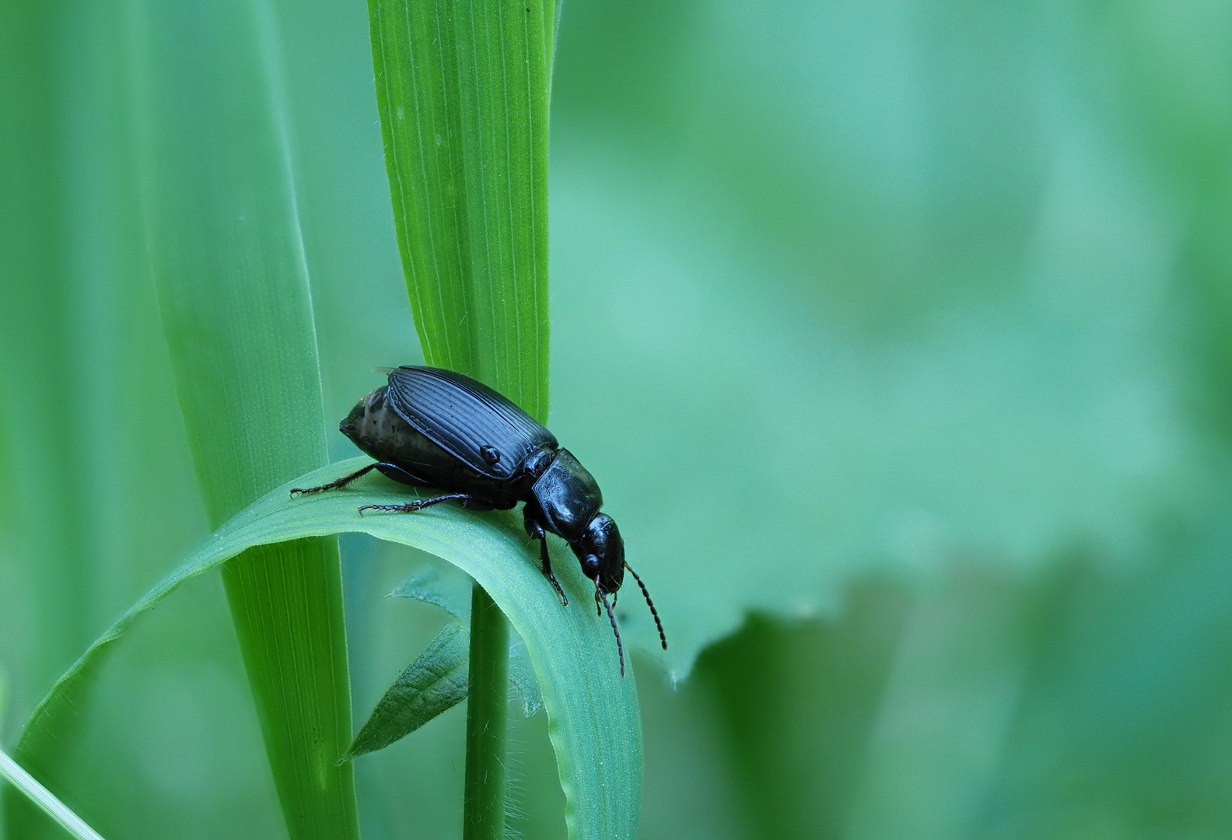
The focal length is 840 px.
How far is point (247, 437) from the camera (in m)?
0.038
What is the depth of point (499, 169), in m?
0.034
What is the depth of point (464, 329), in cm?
3.6
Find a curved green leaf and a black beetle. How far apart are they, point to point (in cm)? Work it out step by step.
Curved green leaf: pixel (419, 692), depth ≈ 3.4 cm
Black beetle: pixel (487, 468), depth ≈ 4.0 cm
Gap in the image plane ≈ 0.9 cm
Depth gap = 4.0 − 3.4 = 0.6 cm
Straight-line distance = √(gap in the image plane² + depth gap²) = √(0.9² + 0.6²) = 1.1 cm
